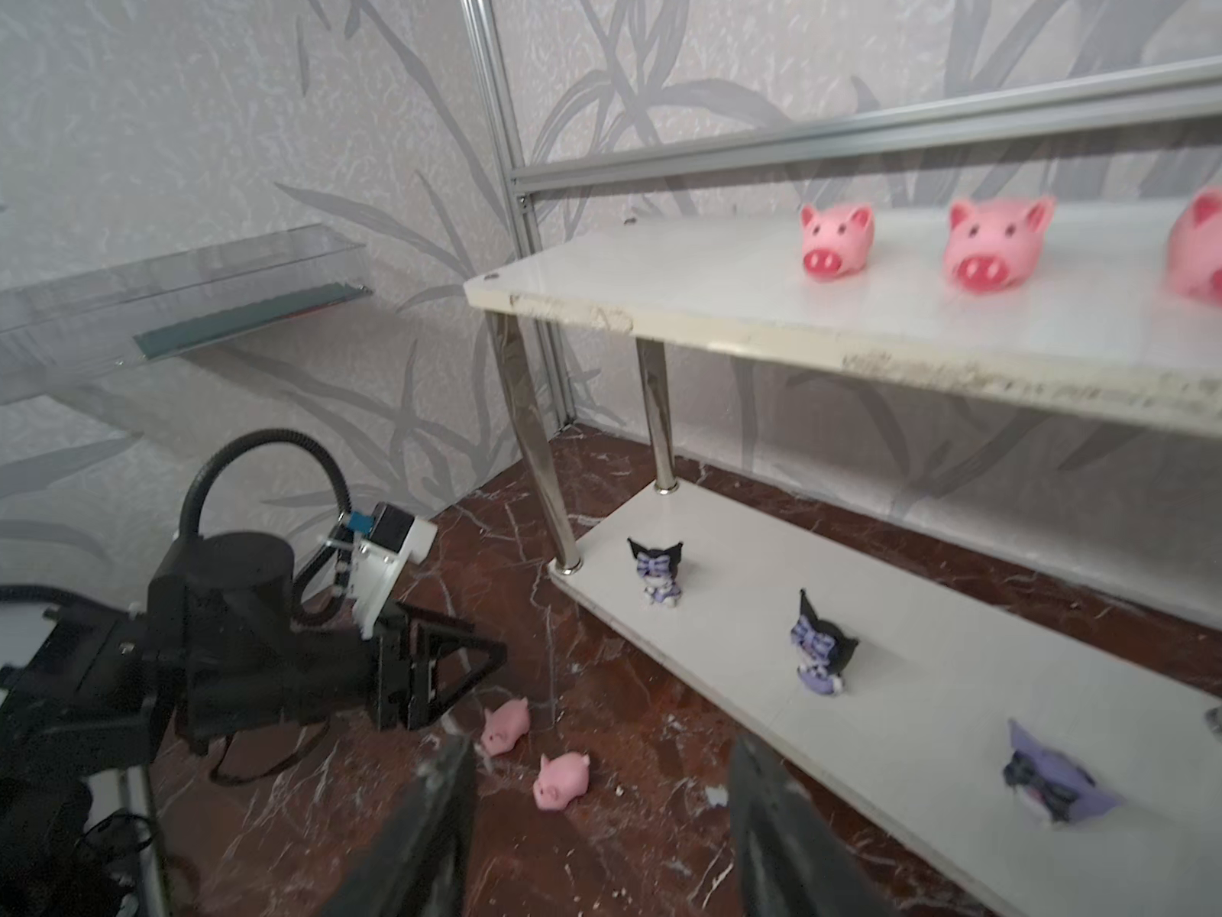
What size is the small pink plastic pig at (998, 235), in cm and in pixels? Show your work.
True span ≈ 3.3 cm
Endpoints: (998, 199), (1000, 290)
Span in the image = √((1000 - 998)² + (290 - 199)²) = 91 px
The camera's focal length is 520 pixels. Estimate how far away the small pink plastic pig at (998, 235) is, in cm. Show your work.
Depth = focal length × true span / span in the image = 520 × 3.3 / 91 = 18.9 cm
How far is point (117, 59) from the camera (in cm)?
51.7
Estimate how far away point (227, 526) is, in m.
0.685
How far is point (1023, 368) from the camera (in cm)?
16.3
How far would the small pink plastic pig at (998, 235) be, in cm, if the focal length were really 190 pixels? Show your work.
Depth = focal length × true span / span in the image = 190 × 3.3 / 91 = 6.9 cm
